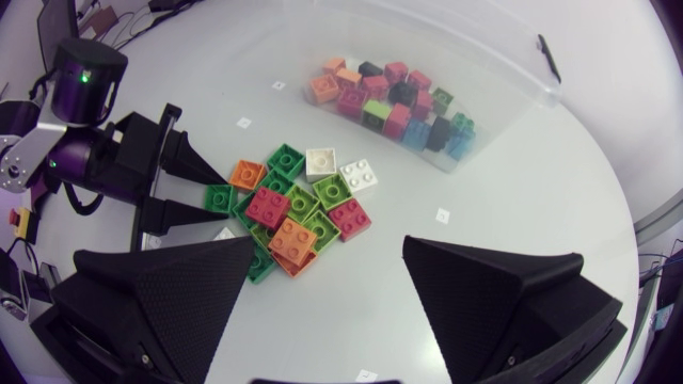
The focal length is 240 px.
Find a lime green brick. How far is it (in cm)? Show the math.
Position in the image: (318, 224)
Opposite edges: (307, 219), (330, 243)
Span in pixels = sqrt((330 - 307)^2 + (243 - 219)^2) = 33 px
Physical span ≈ 3.3 cm
Distance = focal length * physical span / span in pixels = 240 * 3.3 / 33 = 24.0 cm
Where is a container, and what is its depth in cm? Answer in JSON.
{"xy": [461, 41], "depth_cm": 13.0}
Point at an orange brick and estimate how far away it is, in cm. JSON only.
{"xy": [250, 171], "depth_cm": 25.5}
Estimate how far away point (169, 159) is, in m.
0.20
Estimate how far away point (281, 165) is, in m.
0.26
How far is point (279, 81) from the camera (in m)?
0.35
